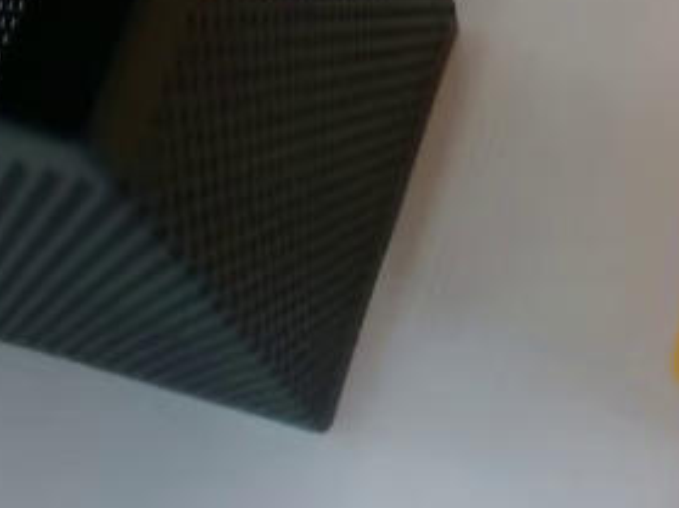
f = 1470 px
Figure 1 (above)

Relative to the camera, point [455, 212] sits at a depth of 226 millimetres.
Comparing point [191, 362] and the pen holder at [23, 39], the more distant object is the pen holder at [23, 39].
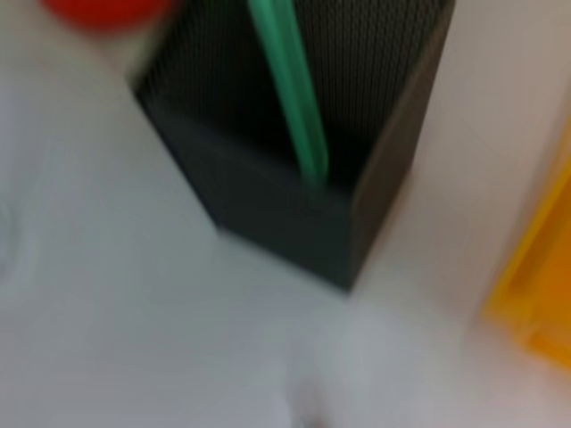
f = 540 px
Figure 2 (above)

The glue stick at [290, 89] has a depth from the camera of 203 millimetres.
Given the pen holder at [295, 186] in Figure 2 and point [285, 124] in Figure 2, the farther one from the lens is point [285, 124] in Figure 2.
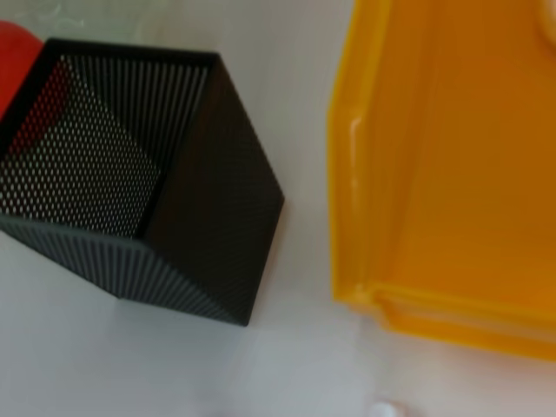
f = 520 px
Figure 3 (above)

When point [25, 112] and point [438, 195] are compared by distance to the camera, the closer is point [25, 112].
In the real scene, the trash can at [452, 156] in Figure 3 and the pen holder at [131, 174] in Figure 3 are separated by 156 millimetres, point to point.
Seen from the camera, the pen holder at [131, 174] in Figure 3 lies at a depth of 254 millimetres.
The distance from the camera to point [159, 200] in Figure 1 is 133 millimetres.
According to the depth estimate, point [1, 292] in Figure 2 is 267 millimetres from the camera.
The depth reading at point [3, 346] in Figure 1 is 231 millimetres.
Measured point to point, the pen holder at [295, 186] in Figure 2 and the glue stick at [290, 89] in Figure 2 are 63 millimetres apart.
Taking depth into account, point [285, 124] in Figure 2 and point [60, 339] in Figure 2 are 149 millimetres apart.
